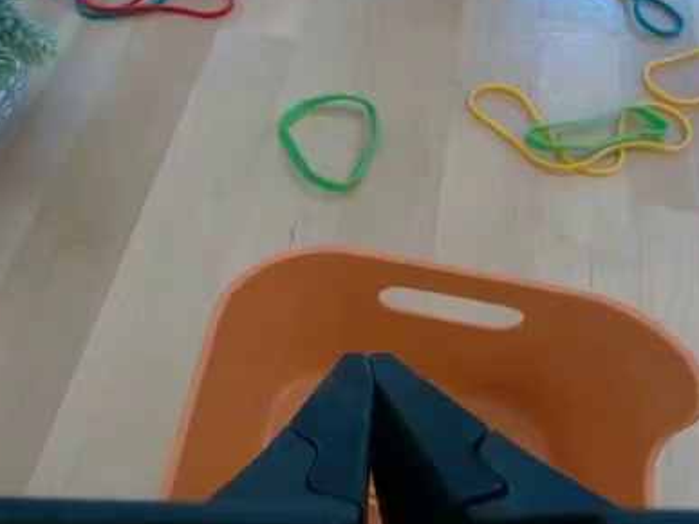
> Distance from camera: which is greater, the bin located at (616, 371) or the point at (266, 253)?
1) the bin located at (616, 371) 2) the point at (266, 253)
2
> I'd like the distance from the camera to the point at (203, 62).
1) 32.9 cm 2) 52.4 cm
1
